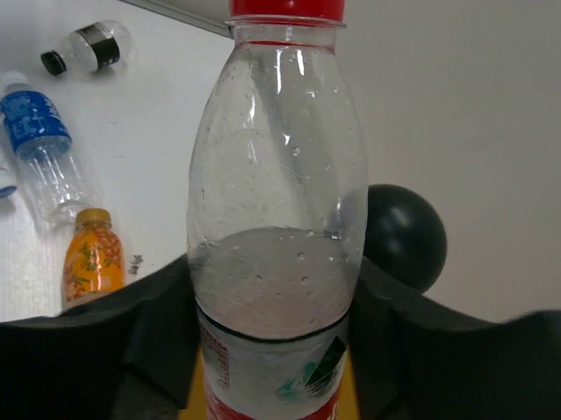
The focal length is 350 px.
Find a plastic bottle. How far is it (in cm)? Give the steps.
Location: (51, 174)
Endpoints: (14, 72), (68, 221)
Size in the image = sqrt((68 - 14)^2 + (221 - 72)^2) = 158 px
True size: about 20.7 cm
Distance = focal length * true size / size in the image = 350 * 20.7 / 158 = 45.9 cm
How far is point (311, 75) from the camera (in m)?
0.08
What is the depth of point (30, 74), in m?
0.50
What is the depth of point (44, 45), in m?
0.53
